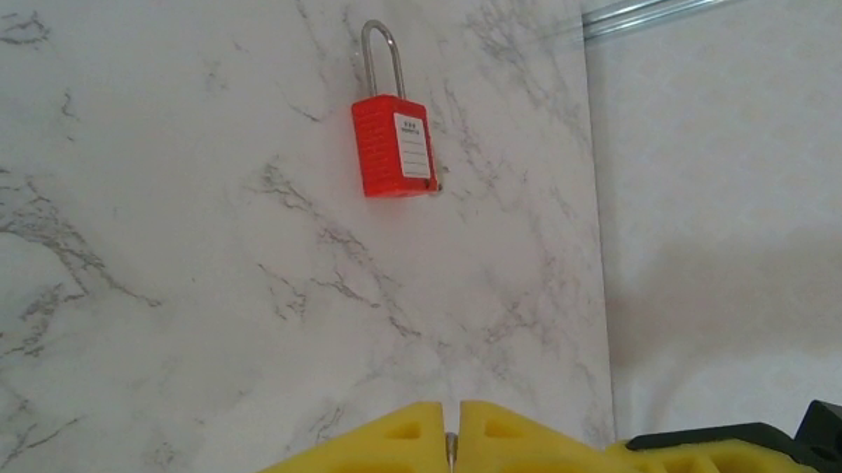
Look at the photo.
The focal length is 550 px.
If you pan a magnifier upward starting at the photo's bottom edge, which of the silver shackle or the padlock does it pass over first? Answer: the padlock
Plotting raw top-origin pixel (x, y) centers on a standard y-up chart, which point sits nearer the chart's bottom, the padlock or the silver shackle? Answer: the silver shackle
